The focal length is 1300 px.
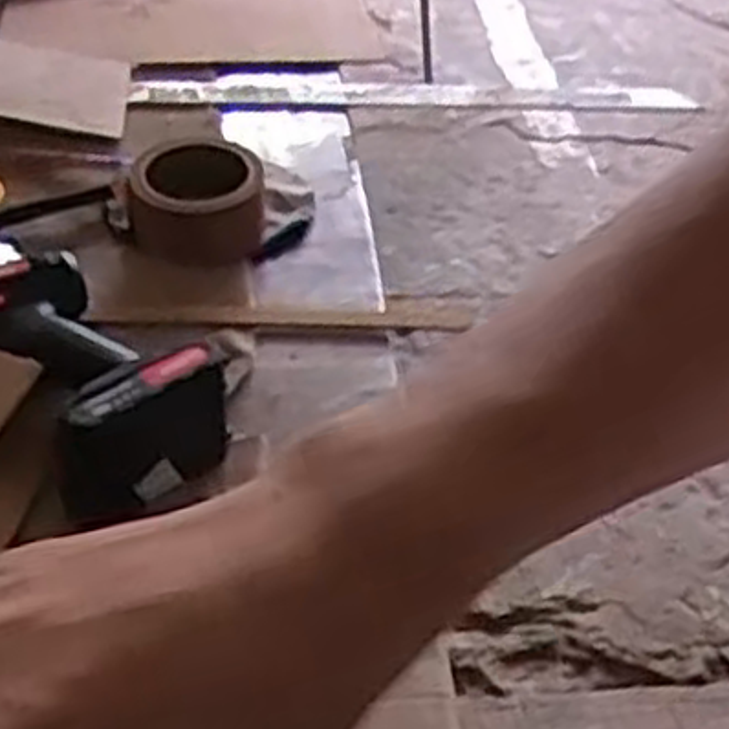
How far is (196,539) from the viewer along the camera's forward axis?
0.272 metres

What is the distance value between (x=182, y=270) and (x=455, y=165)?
1.791 metres

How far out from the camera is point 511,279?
2.318m

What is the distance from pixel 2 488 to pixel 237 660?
49.6 cm

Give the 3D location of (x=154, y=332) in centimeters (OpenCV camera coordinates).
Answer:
(-13.9, -2.1, 86.4)

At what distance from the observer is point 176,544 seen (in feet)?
0.888

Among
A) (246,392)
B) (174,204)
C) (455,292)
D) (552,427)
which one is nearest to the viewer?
(552,427)

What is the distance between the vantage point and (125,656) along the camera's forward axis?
0.247 meters

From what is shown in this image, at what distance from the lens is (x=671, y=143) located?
2.706 m

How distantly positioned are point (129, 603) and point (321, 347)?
60.7cm

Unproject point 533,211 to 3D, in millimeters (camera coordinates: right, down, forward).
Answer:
(325, -294, 2501)

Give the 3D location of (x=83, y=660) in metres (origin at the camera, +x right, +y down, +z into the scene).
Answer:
(-0.052, 0.055, 0.245)

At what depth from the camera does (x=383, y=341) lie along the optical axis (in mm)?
872

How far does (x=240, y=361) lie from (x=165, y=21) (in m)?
0.615

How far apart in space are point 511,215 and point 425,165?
0.765 ft

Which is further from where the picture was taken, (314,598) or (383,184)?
(383,184)

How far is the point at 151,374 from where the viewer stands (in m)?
0.716

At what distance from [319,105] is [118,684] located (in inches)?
36.70

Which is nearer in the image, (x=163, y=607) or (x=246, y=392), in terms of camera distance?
(x=163, y=607)

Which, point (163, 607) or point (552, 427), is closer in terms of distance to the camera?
point (163, 607)

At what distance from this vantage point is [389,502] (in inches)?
10.87

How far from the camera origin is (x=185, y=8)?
4.360 ft

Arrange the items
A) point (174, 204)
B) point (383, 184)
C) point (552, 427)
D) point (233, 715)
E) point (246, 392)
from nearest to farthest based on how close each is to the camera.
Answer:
1. point (233, 715)
2. point (552, 427)
3. point (246, 392)
4. point (174, 204)
5. point (383, 184)
